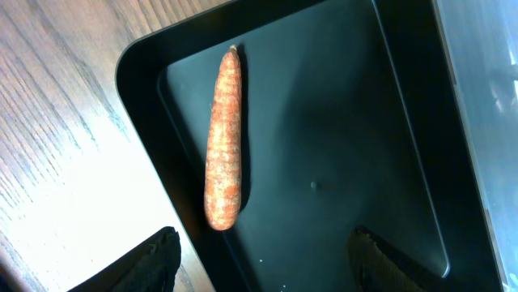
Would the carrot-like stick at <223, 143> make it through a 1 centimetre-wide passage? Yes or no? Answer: No.
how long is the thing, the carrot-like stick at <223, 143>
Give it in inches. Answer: around 4.8 inches
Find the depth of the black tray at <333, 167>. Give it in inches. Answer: Depth: 8.1 inches.
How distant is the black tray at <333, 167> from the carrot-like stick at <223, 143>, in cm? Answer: About 8.9 centimetres.
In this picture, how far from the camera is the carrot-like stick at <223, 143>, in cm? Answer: Estimated at 17.9 centimetres.
